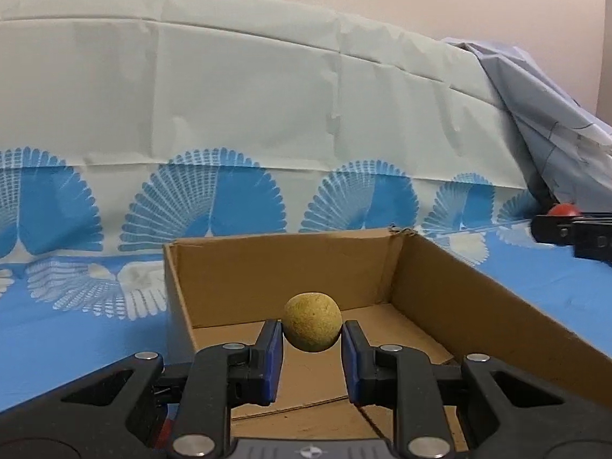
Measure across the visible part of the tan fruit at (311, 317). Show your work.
Physical size ≈ 2.3 cm
Edge pixels: (311, 292), (311, 352)
Size in the image = 352 − 292 = 60 px
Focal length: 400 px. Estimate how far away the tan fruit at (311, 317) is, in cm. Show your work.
Distance = focal length × physical size / size in the image = 400 × 2.3 / 60 = 15.3 cm
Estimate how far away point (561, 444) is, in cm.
5.4
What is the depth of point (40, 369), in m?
0.328
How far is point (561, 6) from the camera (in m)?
1.247
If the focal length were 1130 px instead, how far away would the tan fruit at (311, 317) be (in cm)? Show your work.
Distance = focal length × physical size / size in the image = 1130 × 2.3 / 60 = 43.3 cm
